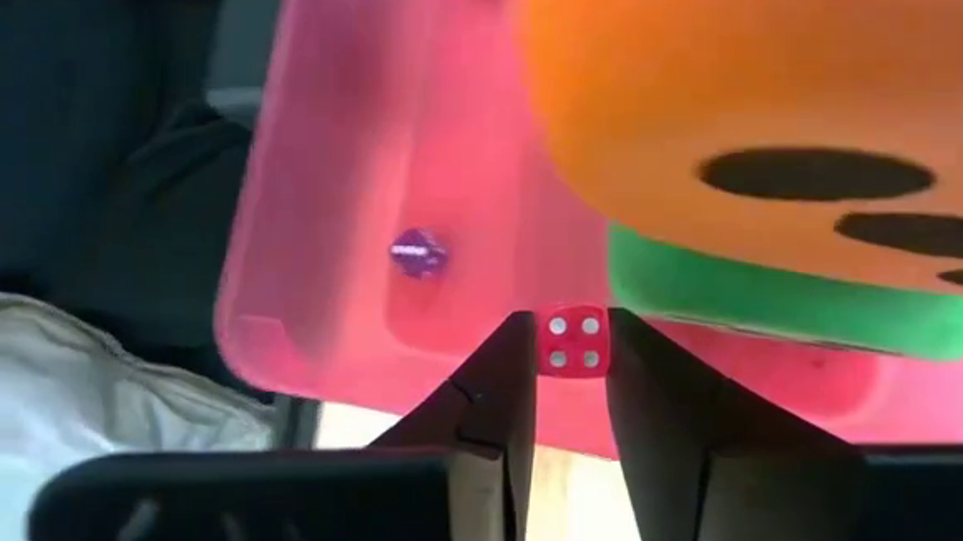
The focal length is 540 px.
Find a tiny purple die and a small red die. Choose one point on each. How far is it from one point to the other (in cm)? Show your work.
Tiny purple die: pixel (417, 253), depth ≈ 19.6 cm
Small red die: pixel (573, 344), depth ≈ 9.8 cm
Offset in the image plane ≈ 5.1 cm
Depth offset = 19.6 - 9.8 = 9.8 cm
Straight-line distance = √(offset in the image plane² + depth offset²) = √(5.1² + 9.8²) = 11.0 cm
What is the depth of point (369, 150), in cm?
19.0
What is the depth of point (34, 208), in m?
0.409
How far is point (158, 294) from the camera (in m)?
0.453
